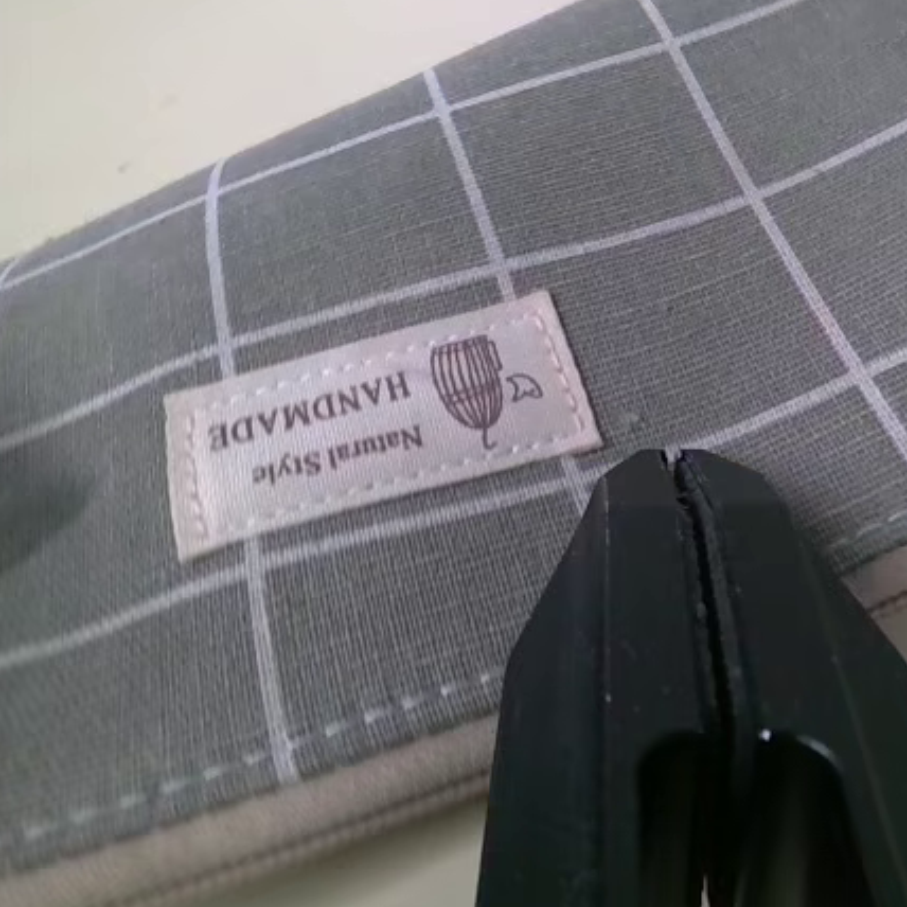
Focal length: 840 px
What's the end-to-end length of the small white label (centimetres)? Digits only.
5.7
